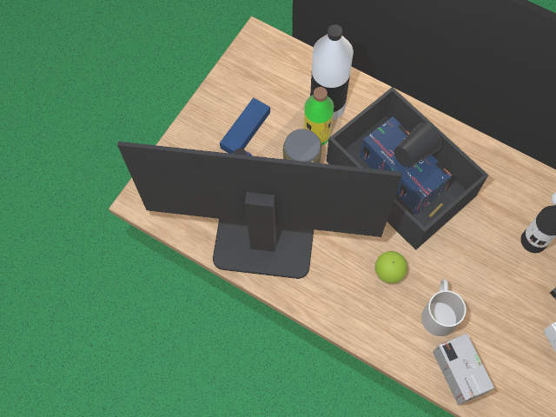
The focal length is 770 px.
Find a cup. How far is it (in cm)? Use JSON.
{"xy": [418, 144], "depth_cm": 169.6}
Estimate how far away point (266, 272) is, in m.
1.728
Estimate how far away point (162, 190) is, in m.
1.560
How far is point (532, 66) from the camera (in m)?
1.928
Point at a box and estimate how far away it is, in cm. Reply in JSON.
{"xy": [415, 177], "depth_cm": 172.0}
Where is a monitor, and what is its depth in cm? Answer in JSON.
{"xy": [264, 201], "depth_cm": 150.0}
